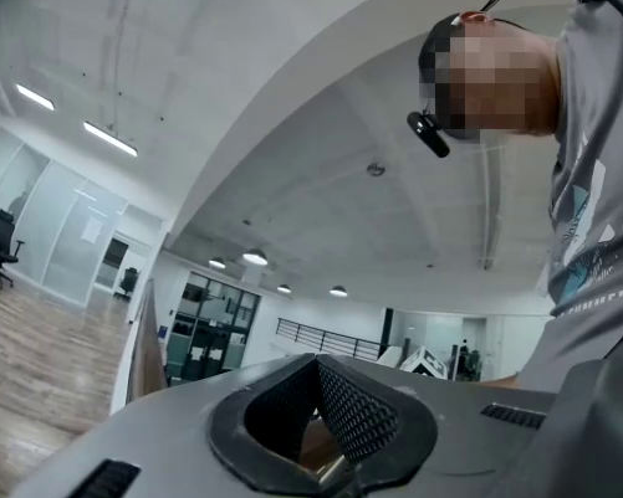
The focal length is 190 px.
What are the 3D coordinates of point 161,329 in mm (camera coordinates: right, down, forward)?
(-5761, 2994, 5672)

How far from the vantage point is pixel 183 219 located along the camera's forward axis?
111.97 inches

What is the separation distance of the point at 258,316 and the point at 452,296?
27.306 feet

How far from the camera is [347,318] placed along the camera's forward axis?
23.650 feet

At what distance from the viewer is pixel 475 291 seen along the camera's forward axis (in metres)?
4.347

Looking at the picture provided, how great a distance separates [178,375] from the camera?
596.6cm

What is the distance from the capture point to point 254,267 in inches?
275.98

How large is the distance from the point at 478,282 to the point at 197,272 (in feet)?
33.194

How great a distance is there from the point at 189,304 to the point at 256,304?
10.727 ft

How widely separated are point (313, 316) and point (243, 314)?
3494 mm

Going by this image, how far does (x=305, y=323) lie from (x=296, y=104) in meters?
8.609

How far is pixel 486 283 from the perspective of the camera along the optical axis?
4172 mm

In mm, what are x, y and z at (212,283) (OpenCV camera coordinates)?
(-4477, 1523, 7795)

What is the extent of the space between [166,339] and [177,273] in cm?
264.1

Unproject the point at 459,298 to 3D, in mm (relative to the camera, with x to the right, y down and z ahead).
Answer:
(4412, 1420, 4633)

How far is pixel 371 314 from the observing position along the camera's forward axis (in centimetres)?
666.2

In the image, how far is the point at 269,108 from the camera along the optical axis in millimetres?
926

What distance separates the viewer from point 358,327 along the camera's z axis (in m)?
6.775

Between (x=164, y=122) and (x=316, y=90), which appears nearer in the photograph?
(x=316, y=90)
